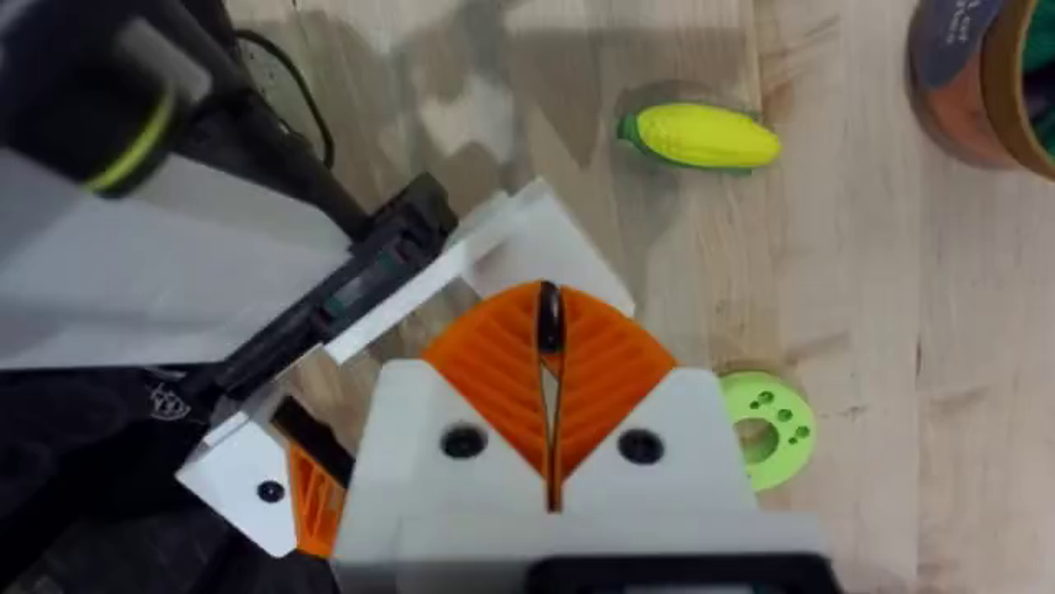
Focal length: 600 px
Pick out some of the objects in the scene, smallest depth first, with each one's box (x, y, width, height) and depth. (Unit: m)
1. yellow toy corn: [617, 102, 163, 68]; 0.319 m
2. green plastic disc: [720, 371, 96, 121]; 0.394 m

